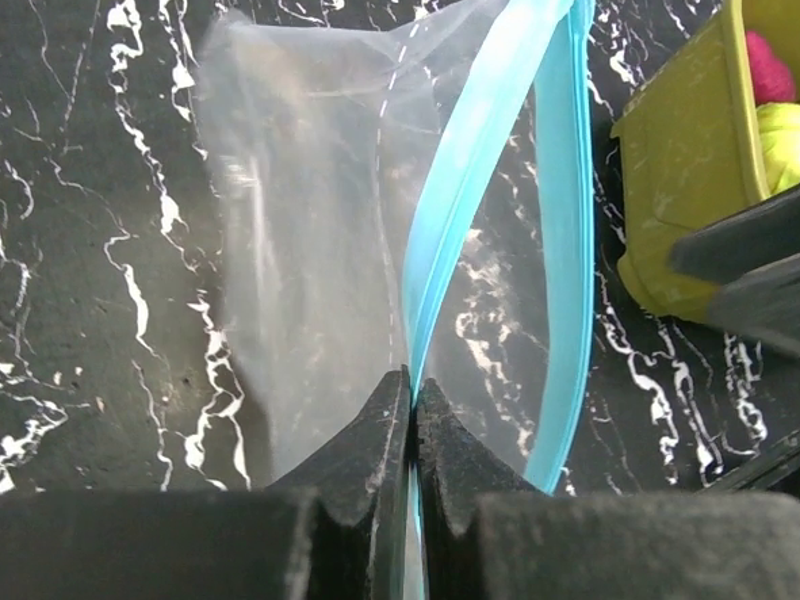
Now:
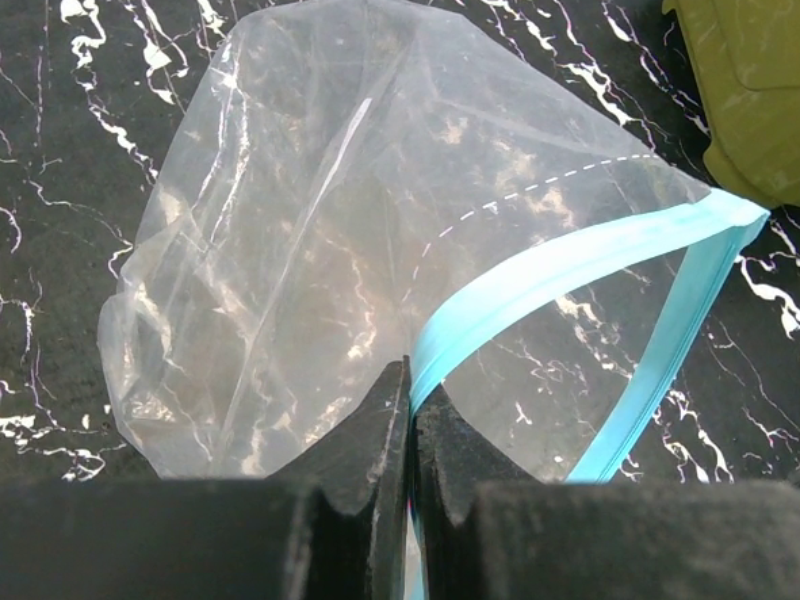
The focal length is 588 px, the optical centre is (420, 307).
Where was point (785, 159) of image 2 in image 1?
[675, 280]
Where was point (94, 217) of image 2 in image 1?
[100, 203]
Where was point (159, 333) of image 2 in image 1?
[136, 315]
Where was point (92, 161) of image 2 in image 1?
[109, 155]
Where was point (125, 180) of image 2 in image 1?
[134, 177]
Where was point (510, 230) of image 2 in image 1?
[451, 291]
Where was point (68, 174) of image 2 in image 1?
[85, 161]
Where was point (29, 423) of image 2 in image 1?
[6, 369]
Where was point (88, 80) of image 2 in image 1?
[119, 84]
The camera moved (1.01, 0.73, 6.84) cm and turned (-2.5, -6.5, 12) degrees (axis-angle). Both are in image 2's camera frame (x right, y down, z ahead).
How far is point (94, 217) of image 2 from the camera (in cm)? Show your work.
In image 1: (100, 203)
Lens distortion: small
With the camera's turn undone = (100, 203) rotated by (2.5, 6.5, -12) degrees = (164, 242)
Disparity in x = 164 - 94 = 70 px
Pixels from centre = 164 - 420 = -256 px
Depth = (focal length * move right - pixels from centre * move ahead) / disparity = (588 * 1.01 - (-256) * 6.84) / 70 = (593.88 - (-1751.04)) / 70 = 2344.92 / 70 = 33.5 cm
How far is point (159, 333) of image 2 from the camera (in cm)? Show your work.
In image 1: (136, 315)
Lens distortion: small
With the camera's turn undone = (136, 315) rotated by (2.5, 6.5, -12) degrees = (219, 339)
Disparity in x = 219 - 159 = 60 px
Pixels from centre = 219 - 420 = -201 px
Depth = (focal length * move right - pixels from centre * move ahead) / disparity = (588 * 1.01 - (-201) * 6.84) / 60 = (593.88 - (-1374.84)) / 60 = 1968.72 / 60 = 32.8 cm
